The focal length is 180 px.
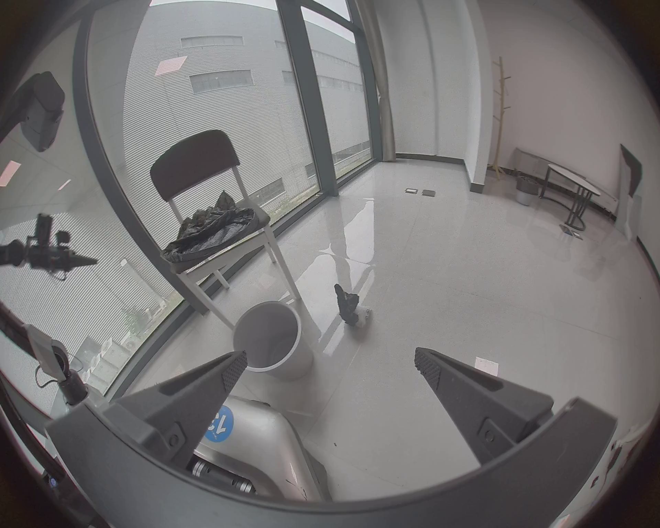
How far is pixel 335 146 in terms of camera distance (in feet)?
5.628

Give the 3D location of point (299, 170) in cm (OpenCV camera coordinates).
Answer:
(-25.5, -80.9, 140.8)

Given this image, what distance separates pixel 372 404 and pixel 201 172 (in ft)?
3.662

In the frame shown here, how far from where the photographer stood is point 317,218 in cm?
142.0

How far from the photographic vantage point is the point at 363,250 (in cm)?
103.2

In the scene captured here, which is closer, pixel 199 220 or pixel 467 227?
pixel 199 220

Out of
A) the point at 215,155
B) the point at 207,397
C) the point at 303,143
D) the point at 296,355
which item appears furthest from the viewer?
the point at 303,143

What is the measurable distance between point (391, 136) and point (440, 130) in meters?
0.743

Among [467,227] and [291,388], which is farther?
[467,227]

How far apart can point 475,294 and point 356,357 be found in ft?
1.997

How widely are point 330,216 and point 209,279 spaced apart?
993 millimetres

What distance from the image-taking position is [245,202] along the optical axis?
0.749 m

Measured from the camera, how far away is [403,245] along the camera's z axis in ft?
3.283

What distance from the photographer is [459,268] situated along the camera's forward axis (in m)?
0.790

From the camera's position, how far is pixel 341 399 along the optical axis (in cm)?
50.6

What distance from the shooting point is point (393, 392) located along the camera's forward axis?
0.489 meters

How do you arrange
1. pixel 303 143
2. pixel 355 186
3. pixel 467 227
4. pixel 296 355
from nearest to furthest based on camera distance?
pixel 296 355 → pixel 467 227 → pixel 303 143 → pixel 355 186

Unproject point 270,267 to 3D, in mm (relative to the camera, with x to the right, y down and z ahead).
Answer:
(-363, 14, 1067)

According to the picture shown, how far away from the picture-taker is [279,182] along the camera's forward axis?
1.281 metres

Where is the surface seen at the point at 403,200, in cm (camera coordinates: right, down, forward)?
(63.8, -55.1, 141.8)

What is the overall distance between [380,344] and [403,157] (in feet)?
9.589

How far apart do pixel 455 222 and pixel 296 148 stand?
1.356 meters

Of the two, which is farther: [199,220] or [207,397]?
[199,220]
